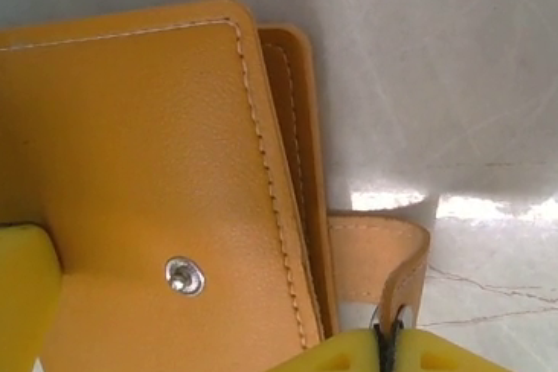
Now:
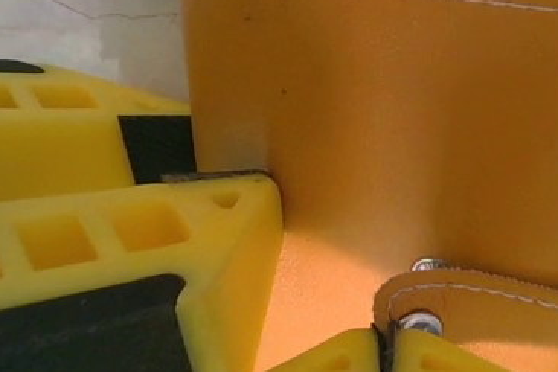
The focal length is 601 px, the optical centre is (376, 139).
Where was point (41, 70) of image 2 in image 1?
out of view
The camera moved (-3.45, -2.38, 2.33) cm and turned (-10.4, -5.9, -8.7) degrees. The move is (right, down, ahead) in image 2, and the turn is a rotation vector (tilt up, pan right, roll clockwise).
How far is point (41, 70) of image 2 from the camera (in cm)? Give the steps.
In image 1: out of view, so can't triangulate
Depth by eye ≈ 11.3 cm
